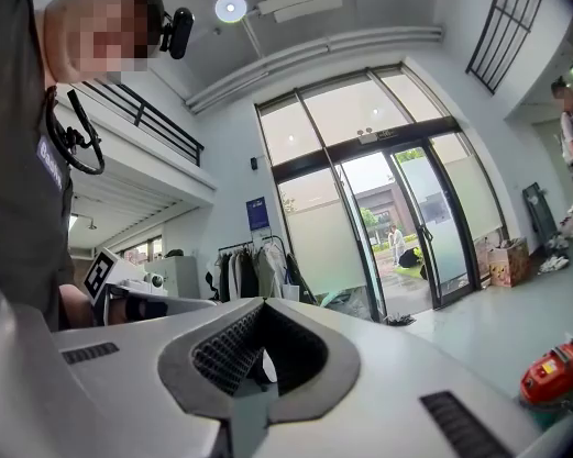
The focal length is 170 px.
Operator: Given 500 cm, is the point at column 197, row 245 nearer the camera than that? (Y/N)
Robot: Y
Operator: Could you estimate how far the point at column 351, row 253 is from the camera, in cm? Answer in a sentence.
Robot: The point at column 351, row 253 sits 231 cm from the camera.
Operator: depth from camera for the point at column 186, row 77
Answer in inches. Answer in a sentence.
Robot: The distance from the camera to the point at column 186, row 77 is 90 in.
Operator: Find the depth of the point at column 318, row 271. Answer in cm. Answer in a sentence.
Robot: In camera coordinates, the point at column 318, row 271 has a depth of 238 cm.
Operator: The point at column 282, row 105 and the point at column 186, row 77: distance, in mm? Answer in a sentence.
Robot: The point at column 186, row 77 lies at a distance from the point at column 282, row 105 of about 2144 mm.
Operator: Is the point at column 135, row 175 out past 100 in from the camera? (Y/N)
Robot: N
